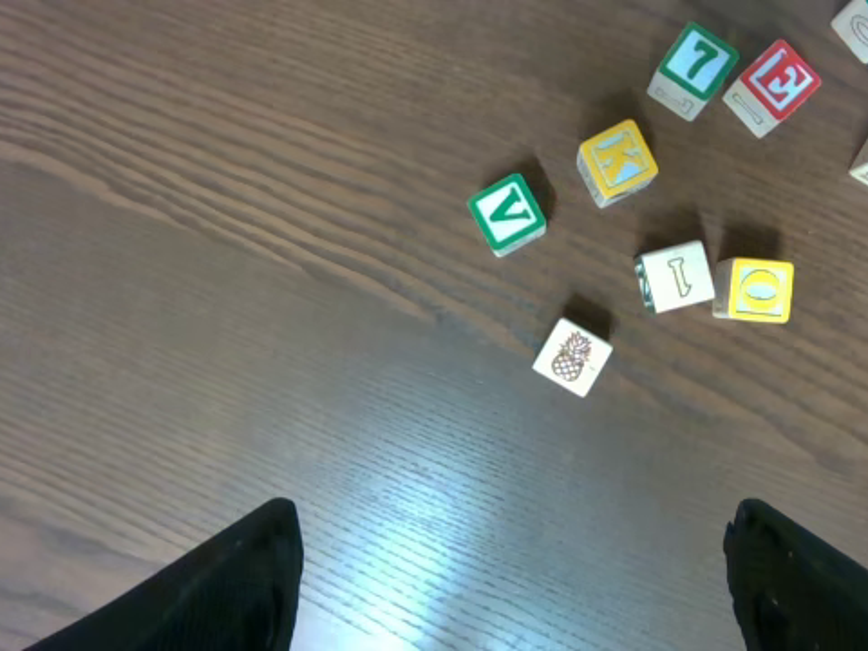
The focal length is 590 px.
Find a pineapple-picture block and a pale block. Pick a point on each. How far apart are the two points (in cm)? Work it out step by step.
Pineapple-picture block: pixel (574, 353), depth ≈ 29.1 cm
Pale block: pixel (675, 277), depth ≈ 28.8 cm
Offset across the image ≈ 6.2 cm
Depth offset = 29.1 - 28.8 = 0.3 cm
Distance = sqrt(offset across the image^2 + depth offset^2) = sqrt(6.2^2 + 0.3^2) = 6.2 cm
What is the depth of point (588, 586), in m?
0.325
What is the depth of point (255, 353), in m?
0.332
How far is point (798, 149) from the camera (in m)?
0.313
